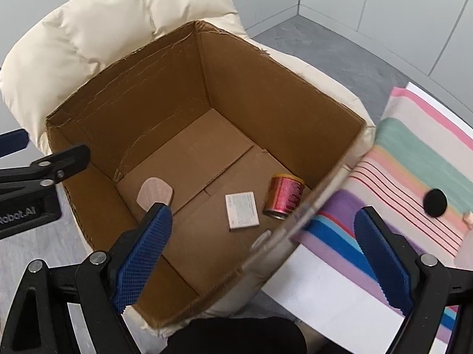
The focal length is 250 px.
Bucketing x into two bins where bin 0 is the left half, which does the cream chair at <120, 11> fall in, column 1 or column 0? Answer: Column 0.
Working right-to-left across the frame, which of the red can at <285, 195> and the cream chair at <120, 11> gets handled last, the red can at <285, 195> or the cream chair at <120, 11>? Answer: The cream chair.
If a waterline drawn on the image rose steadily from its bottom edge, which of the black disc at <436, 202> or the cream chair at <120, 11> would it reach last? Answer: The cream chair.
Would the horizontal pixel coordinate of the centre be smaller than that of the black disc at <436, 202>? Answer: Yes.
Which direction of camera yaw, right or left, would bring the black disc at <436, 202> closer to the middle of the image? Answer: Right.
